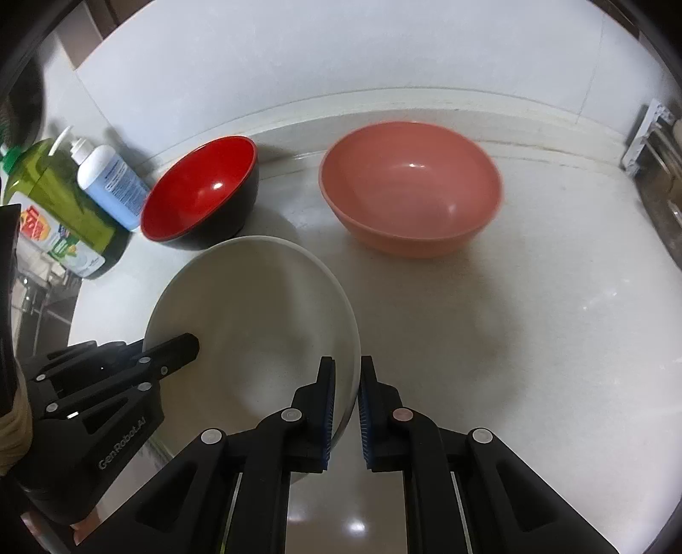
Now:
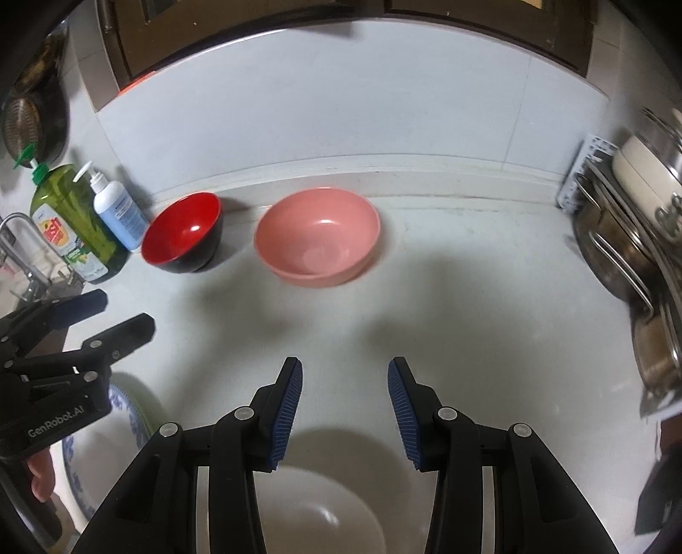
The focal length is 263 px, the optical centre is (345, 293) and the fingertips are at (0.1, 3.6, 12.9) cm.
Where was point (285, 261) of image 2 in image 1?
[368, 218]
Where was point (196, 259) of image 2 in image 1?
[223, 227]
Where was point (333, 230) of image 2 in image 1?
[428, 178]
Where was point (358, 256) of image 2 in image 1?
[472, 214]
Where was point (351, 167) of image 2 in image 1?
[423, 102]
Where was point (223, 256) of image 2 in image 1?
[261, 221]
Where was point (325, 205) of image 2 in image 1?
[411, 143]
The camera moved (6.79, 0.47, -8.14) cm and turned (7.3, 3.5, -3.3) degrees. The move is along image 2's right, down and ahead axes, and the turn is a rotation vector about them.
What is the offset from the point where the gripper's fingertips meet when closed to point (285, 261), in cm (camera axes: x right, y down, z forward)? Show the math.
Match in image 1: (368, 218)
Lens distortion: small
With the camera's turn undone = (368, 218) rotated by (-7.3, -3.5, 3.3) degrees = (355, 254)
Disparity in x = 355 − 285 = 70 px
Pixels from centre = 355 − 345 = 10 px
Depth = (focal length × move right − pixels from centre × move ahead) / disparity = (263 × 6.79 − 10 × (-8.14)) / 70 = (1785.77 − (-81.4)) / 70 = 1867.17 / 70 = 26.7 cm
Right of the camera = (x − centre x) × depth / focal length = (285 − 345) × 26.7 / 263 = -6.1 cm
Down from the camera = (y − centre y) × depth / focal length = (261 − 293) × 26.7 / 263 = -3.2 cm
Offset = (right, down, depth) − fingertips = (-6.1, -3.2, 26.7) − (0.1, 3.6, 12.9) = (-6.2, -6.8, 13.8) cm
Between the fingers? no
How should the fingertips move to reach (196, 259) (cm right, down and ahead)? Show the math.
Match in image 1: (223, 227)
Lens distortion: too large to triangulate
Depth by eye ≈ 25.1 cm
Right of the camera ≈ -16.1 cm
Down from the camera ≈ -3.6 cm
Offset = (right, down, depth) − fingertips = (-16.1, -3.6, 25.1) − (0.1, 3.6, 12.9) = (-16.2, -7.2, 12.2) cm
Between the fingers? no
